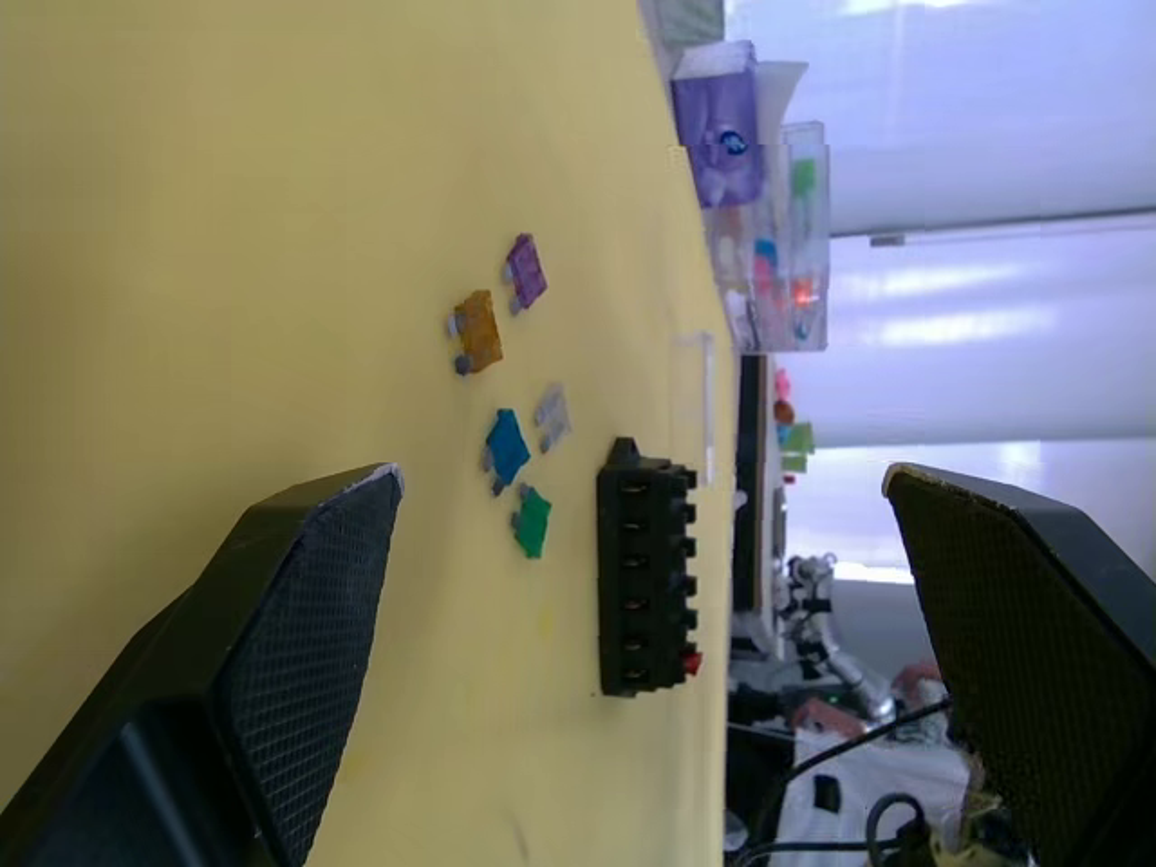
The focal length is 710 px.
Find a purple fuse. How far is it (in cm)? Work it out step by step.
Location: (524, 270)
Edges: (516, 240), (530, 306)
Size in the image = sqrt((530 - 516)**2 + (306 - 240)**2) = 67 px
Physical size ~ 1.9 cm
Depth = focal length * physical size / size in the image = 710 * 1.9 / 67 = 20.1 cm
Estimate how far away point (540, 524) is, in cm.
21.2
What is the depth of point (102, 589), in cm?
7.7
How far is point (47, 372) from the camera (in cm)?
7.3
